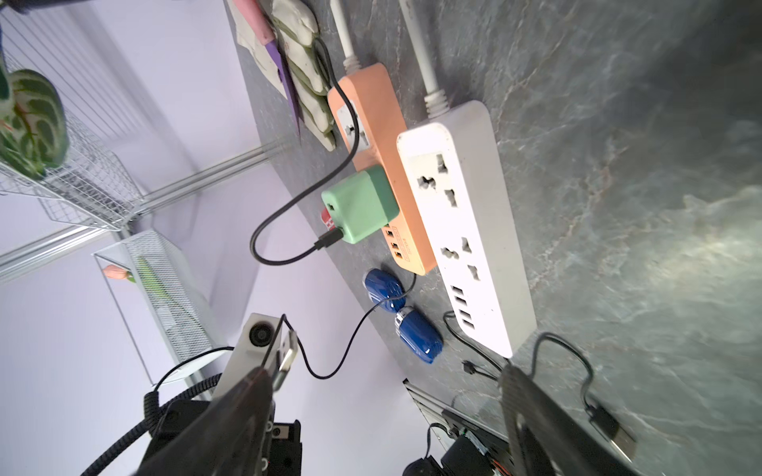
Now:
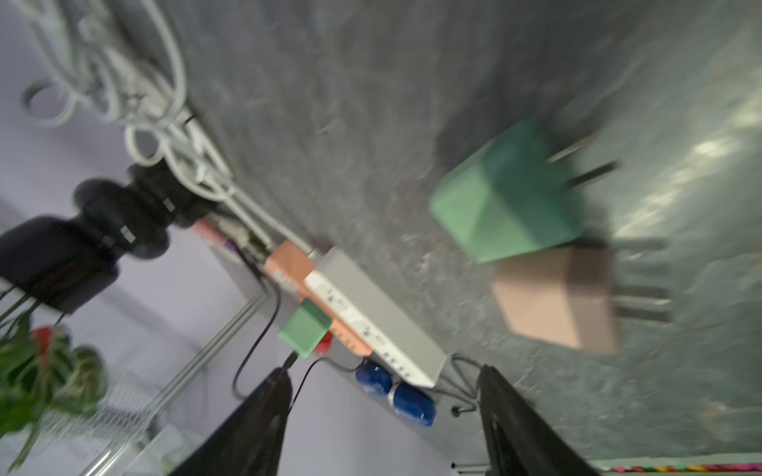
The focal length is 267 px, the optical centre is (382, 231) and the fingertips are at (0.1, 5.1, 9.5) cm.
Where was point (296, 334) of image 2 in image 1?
[352, 211]
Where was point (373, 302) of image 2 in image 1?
[498, 217]
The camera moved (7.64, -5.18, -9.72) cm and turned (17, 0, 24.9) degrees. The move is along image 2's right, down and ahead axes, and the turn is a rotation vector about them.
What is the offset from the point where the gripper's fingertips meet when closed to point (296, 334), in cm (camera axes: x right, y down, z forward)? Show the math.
In image 1: (352, 211)
Lens distortion: small
Without the rotation = (352, 211) rotated by (-17, 0, -24.9) degrees = (363, 304)
Disparity in x = 363 - 296 = 67 px
Pixels from centre = 363 - 382 = -19 px
Depth = (focal length * move right - pixels from centre * move ahead) / disparity = (267 * 7.64 - (-19) * (-9.72)) / 67 = (2039.88 - 184.68) / 67 = 1855.2 / 67 = 27.7 cm
Right of the camera ≈ -9.0 cm
Down from the camera ≈ 10.0 cm
Offset = (right, down, depth) - fingertips = (-9.0, 10.0, 27.7) - (0.1, 5.1, 9.5) = (-9.1, 4.9, 18.2) cm
Is that point where the fingertips would close? no
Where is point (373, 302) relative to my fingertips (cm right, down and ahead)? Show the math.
In image 1: (498, 217)
Lens distortion: small
Without the rotation = (498, 217) rotated by (-17, 0, -24.9) degrees = (498, 246)
Disparity in x = 498 - 373 = 125 px
Pixels from centre = 498 - 382 = 116 px
Depth = (focal length * move right - pixels from centre * move ahead) / disparity = (267 * 7.64 - 116 * (-9.72)) / 125 = (2039.88 - (-1127.52)) / 125 = 3167.4 / 125 = 25.3 cm
Right of the camera ≈ -0.9 cm
Down from the camera ≈ 6.3 cm
Offset = (right, down, depth) - fingertips = (-0.9, 6.3, 25.3) - (0.1, 5.1, 9.5) = (-1.0, 1.2, 15.8) cm
Is that point where the fingertips would close? no
